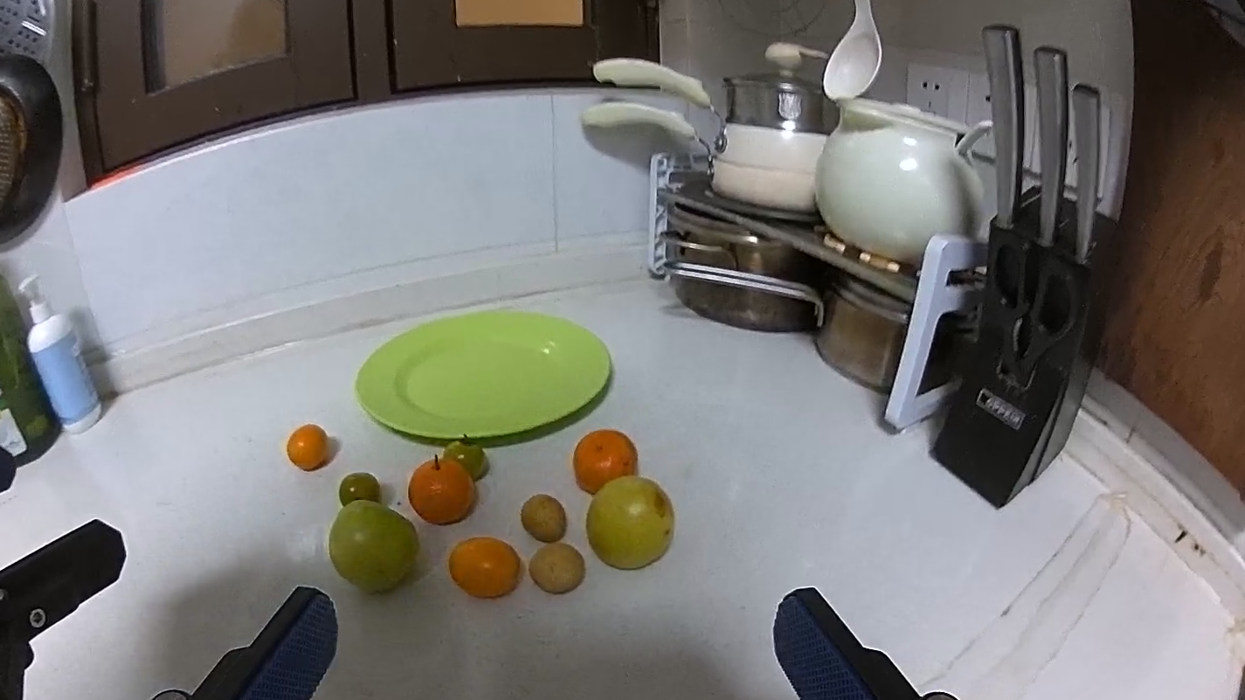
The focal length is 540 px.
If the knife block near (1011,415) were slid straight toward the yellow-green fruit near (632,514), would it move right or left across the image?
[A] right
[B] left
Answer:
[B] left
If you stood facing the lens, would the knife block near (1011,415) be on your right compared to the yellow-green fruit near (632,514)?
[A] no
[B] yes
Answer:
[A] no
